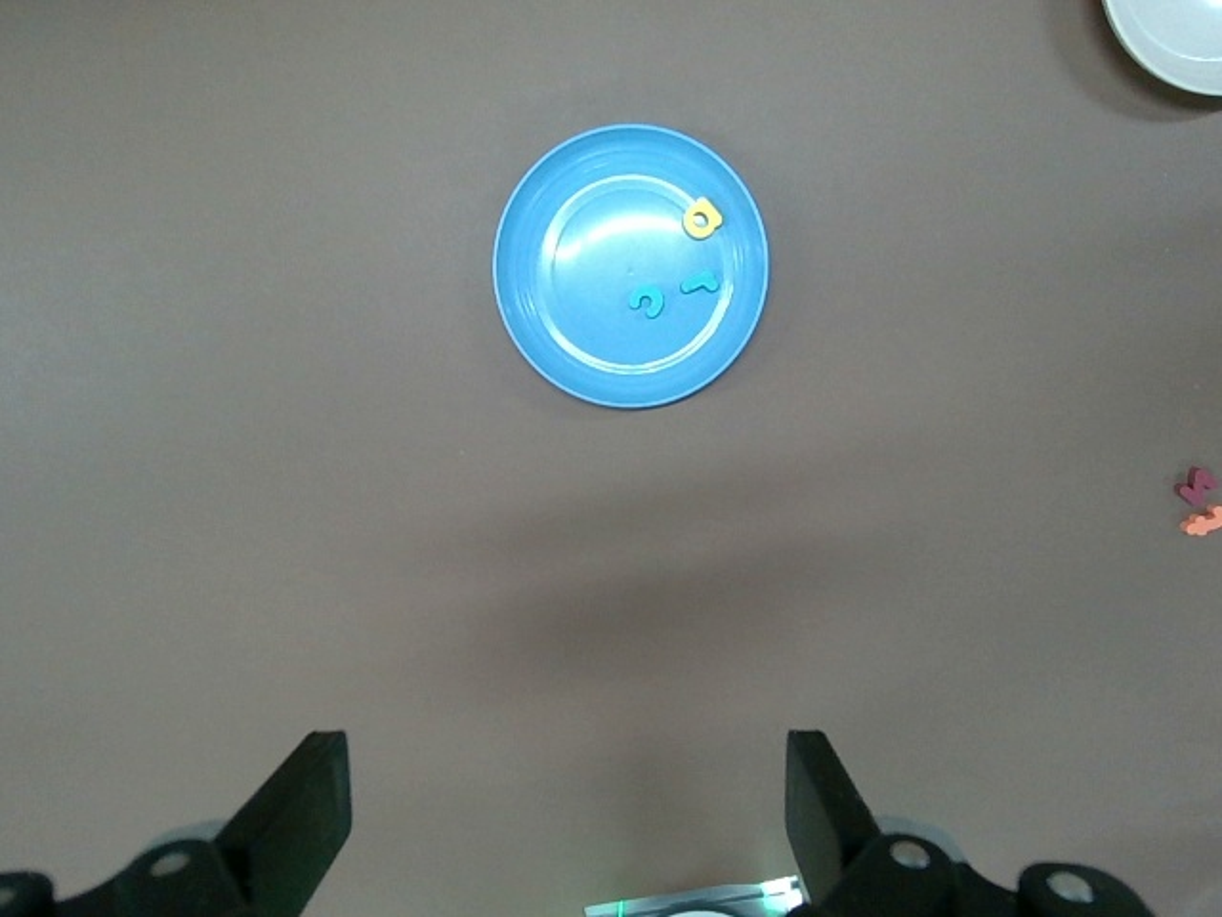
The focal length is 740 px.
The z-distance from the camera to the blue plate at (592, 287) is 55 cm.
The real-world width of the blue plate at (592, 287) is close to 20 cm.
